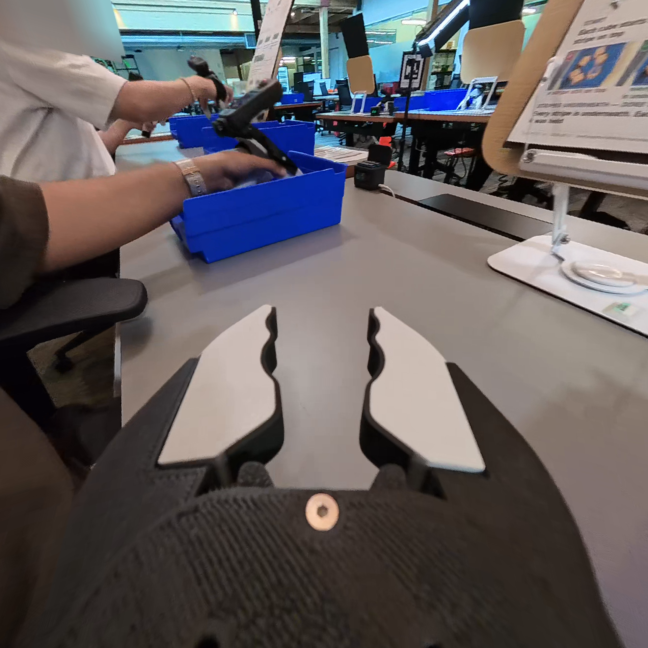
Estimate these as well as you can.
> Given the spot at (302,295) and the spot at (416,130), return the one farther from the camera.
The spot at (416,130), it's more distant.
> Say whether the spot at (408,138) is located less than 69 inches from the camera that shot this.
no
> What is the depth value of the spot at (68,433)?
11.2 inches.
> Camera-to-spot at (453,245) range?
17.5 inches.
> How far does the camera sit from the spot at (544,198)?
Roughly 91.7 inches.
